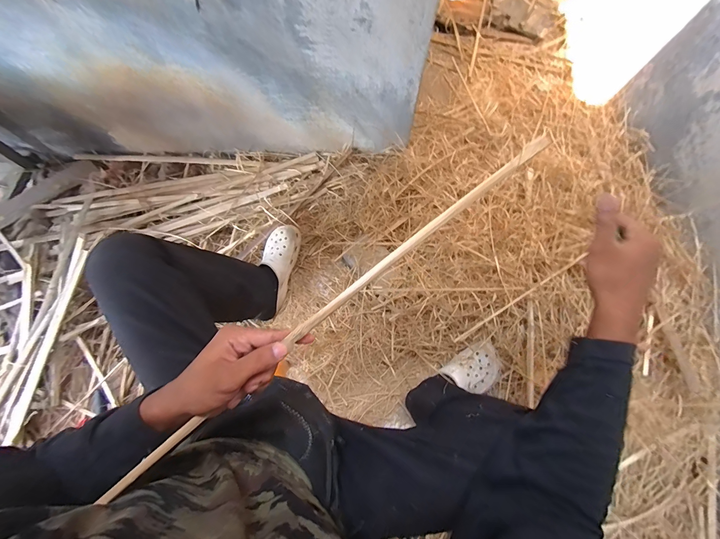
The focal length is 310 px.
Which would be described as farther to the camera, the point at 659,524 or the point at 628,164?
the point at 628,164

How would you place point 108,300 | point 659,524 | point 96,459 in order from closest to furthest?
point 96,459 < point 108,300 < point 659,524

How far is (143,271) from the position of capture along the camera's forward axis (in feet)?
1.605

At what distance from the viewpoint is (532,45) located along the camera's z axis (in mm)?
1159

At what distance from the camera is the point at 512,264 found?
0.735 meters

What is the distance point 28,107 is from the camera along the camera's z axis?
2.836ft

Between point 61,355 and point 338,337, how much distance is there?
29.51 inches

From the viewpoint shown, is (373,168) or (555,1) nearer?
(373,168)

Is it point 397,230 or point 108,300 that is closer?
point 108,300

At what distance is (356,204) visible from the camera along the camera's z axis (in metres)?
0.912

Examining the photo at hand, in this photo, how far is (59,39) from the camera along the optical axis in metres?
0.668

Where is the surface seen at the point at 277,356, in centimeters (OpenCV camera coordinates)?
(-8.1, 8.6, 30.4)

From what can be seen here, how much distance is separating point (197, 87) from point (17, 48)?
0.364 meters

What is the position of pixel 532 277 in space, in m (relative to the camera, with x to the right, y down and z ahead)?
(0.414, 0.019, 0.748)

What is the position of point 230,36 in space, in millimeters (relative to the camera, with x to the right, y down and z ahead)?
(-270, -488, 651)

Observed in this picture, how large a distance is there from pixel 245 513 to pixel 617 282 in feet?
1.554

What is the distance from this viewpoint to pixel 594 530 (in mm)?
298

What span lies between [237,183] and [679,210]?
3.919 ft

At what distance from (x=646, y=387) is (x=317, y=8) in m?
0.979

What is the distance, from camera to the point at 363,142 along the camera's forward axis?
0.948 metres

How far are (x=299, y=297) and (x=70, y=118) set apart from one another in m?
0.873

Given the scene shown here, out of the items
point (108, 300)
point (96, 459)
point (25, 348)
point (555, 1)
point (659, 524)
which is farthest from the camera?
point (555, 1)

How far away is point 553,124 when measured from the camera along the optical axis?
99.0cm
